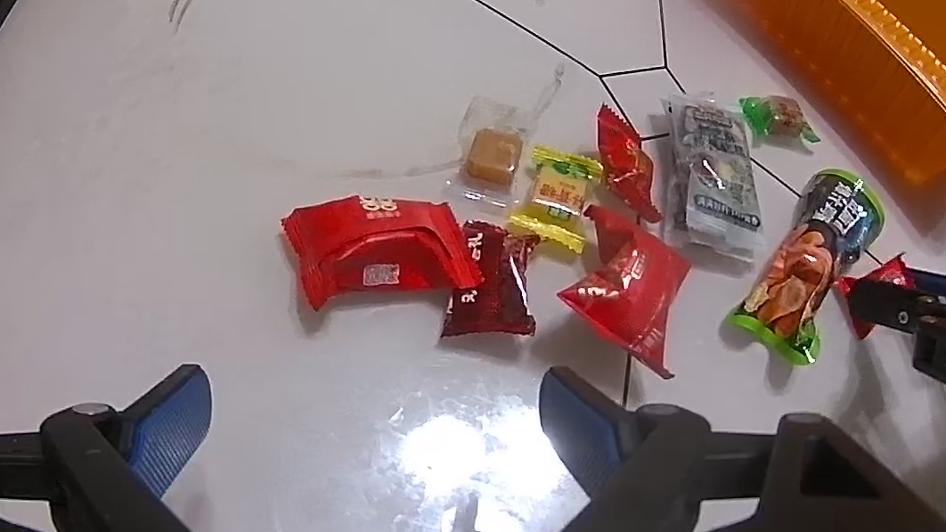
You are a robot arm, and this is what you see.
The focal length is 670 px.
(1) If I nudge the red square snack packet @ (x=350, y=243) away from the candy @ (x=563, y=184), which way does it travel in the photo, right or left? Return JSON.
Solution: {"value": "left"}
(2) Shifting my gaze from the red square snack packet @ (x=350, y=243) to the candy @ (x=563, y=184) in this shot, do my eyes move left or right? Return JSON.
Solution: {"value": "right"}
